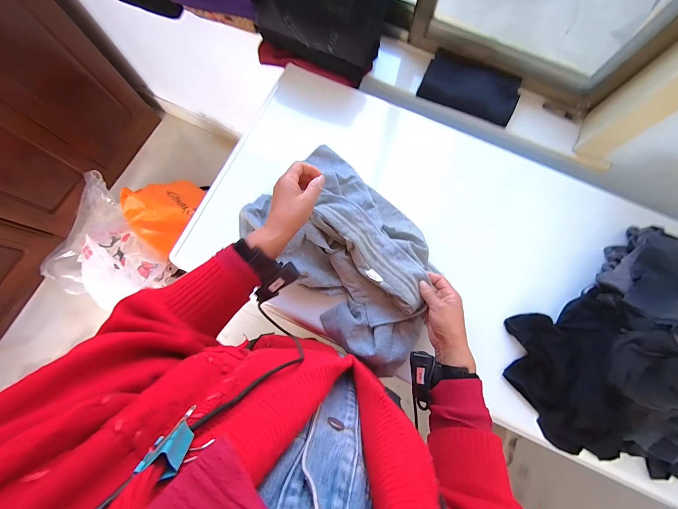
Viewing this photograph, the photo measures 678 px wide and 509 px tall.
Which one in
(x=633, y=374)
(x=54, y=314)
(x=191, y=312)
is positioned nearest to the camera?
(x=191, y=312)

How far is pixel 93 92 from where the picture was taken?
52.84 inches

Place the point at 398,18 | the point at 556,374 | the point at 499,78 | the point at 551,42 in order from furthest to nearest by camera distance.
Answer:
the point at 551,42, the point at 398,18, the point at 499,78, the point at 556,374

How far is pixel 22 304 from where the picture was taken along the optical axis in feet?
4.156

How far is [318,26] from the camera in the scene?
613mm

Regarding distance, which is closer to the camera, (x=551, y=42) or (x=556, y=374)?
(x=556, y=374)

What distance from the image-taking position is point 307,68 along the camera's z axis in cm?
70.9

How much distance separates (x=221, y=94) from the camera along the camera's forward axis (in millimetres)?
1454

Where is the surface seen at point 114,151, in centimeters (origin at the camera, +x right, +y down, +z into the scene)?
(-111.9, -51.1, 141.7)

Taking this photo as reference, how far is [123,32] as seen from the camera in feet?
4.213

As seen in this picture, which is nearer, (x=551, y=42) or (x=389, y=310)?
(x=389, y=310)

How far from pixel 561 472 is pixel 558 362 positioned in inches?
27.75

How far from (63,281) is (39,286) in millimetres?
218

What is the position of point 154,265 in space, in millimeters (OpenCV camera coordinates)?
(-829, 50, 1276)

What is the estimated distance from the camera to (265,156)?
2.528 feet

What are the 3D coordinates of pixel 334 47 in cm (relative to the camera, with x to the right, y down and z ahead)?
(-0.9, -45.9, 63.3)

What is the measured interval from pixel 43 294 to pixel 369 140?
1.619 m

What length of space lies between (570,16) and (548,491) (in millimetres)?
2560

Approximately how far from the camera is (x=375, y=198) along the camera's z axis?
61.2cm

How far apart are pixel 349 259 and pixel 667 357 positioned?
52.2cm

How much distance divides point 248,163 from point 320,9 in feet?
1.170

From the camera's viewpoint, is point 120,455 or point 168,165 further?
point 168,165

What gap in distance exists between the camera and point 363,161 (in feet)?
3.473
